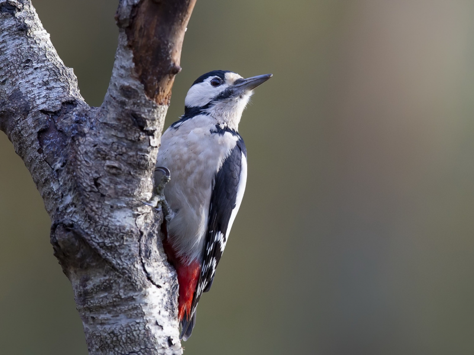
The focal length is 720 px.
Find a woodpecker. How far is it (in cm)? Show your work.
Position in the image: (205, 181)
Edge pixels: (181, 338), (219, 70)
Size in the image = sqrt((219 - 181)^2 + (338 - 70)^2) = 271 px
Physical size ≈ 20.5 cm
Depth = focal length * physical size / size in the image = 720 * 20.5 / 271 = 54.5 cm
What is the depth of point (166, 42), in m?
0.392
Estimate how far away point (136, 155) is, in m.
0.421
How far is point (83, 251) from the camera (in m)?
0.425
